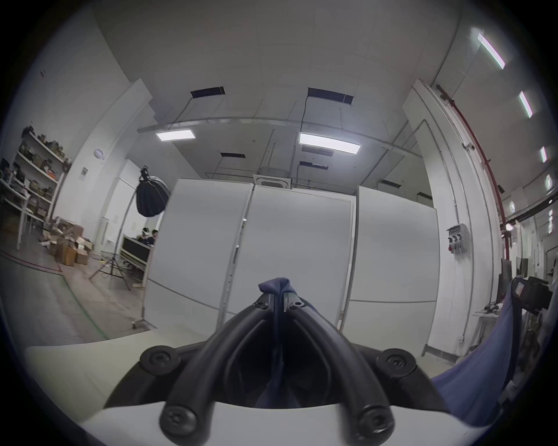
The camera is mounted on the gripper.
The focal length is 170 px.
The camera is separated from pixel (375, 240) by 4.5 feet.
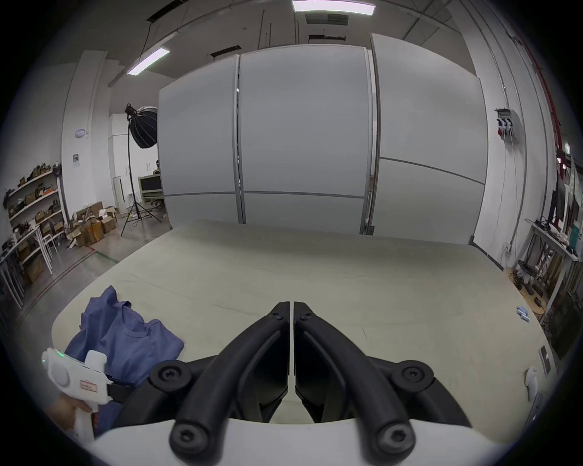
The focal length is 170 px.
The camera is separated from pixel (196, 352) by 1.0 feet.
